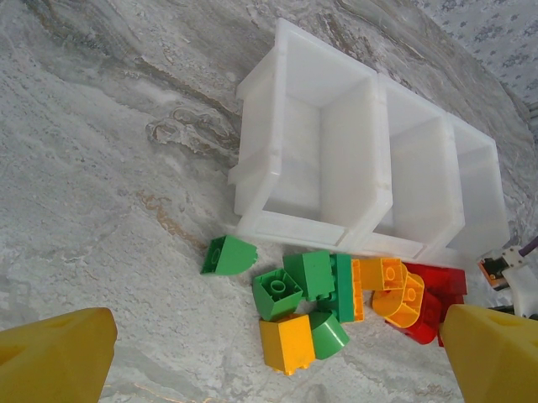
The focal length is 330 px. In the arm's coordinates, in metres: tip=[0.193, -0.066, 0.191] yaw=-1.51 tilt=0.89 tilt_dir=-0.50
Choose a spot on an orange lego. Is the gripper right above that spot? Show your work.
Orange lego: at (287, 337)
Where the gripper would land: (142, 306)
Error right in the image: about 0.109 m
Error up in the image: about -0.026 m
Image right, in the arm's axes = (cos(yaw), sin(yaw)) = (cos(-1.51), sin(-1.51)) = (0.061, -0.998)
Image up, in the arm's axes = (-sin(yaw), cos(yaw)) = (0.998, 0.061)
Move = error right * image right + error up * image up = 0.109 * (0.061, -0.998) + (-0.026) * (0.998, 0.061) = (-0.019, -0.110) m
New position = tip + move = (0.193, -0.066) + (-0.019, -0.110) = (0.174, -0.176) m
Length of the move = sqrt((-0.019)^2 + (-0.110)^2) = 0.112 m
Lined up (within 0.02 m)? 0.112 >= 0.02, so no
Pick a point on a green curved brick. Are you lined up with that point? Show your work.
Green curved brick: at (230, 256)
Where the gripper would land: (142, 306)
Error right in the image: about 0.055 m
Error up in the image: about 0.038 m
Image right, in the arm's axes = (cos(yaw), sin(yaw)) = (cos(-1.51), sin(-1.51)) = (0.061, -0.998)
Image up, in the arm's axes = (-sin(yaw), cos(yaw)) = (0.998, 0.061)
Move = error right * image right + error up * image up = 0.055 * (0.061, -0.998) + 0.038 * (0.998, 0.061) = (0.041, -0.053) m
New position = tip + move = (0.193, -0.066) + (0.041, -0.053) = (0.234, -0.119) m
Length of the move = sqrt(0.041^2 + (-0.053)^2) = 0.067 m
Lined up (within 0.02 m)? 0.067 >= 0.02, so no
